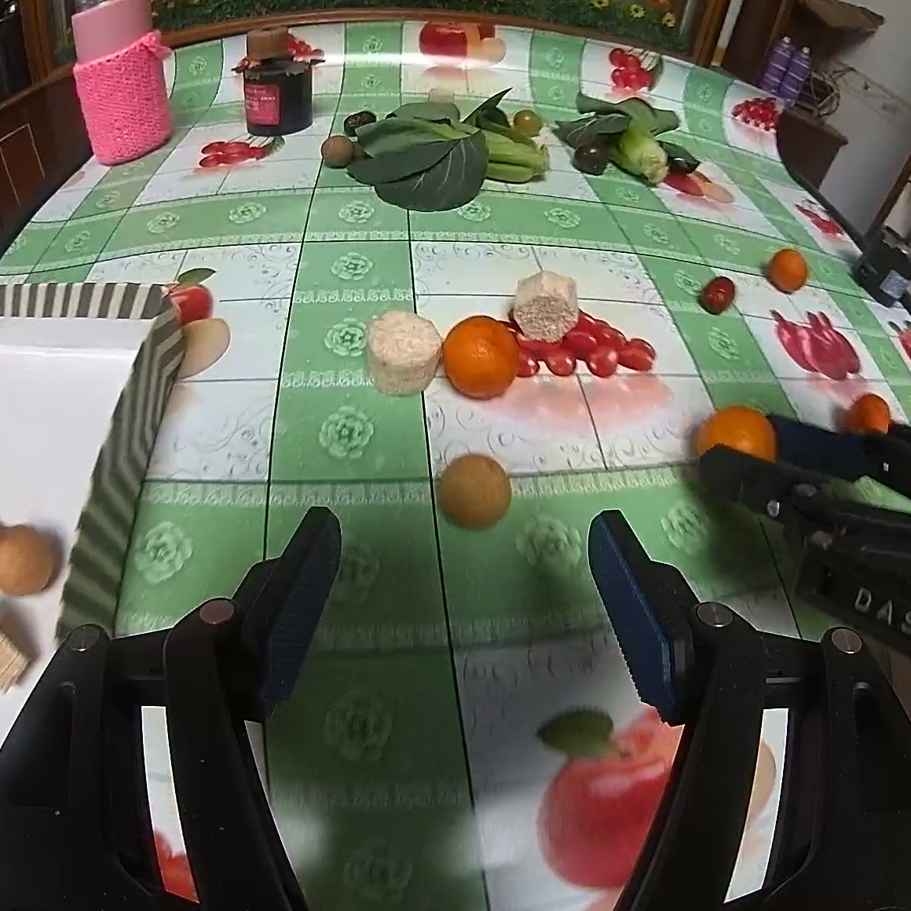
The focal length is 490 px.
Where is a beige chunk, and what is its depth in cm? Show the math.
Position in the image: (545, 309)
Opposite edges: (540, 340), (552, 272)
Size in the image = sqrt((552 - 540)^2 + (340 - 272)^2) = 69 px
Real size: about 3.1 cm
Distance from the camera = focal length * real size / size in the image = 490 * 3.1 / 69 = 22.0 cm
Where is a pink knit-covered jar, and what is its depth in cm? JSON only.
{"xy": [122, 90], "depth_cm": 24.5}
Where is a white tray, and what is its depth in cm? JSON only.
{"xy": [69, 430], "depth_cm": 15.2}
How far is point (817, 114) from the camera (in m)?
1.06
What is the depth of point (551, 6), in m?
0.93
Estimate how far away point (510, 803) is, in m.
0.11
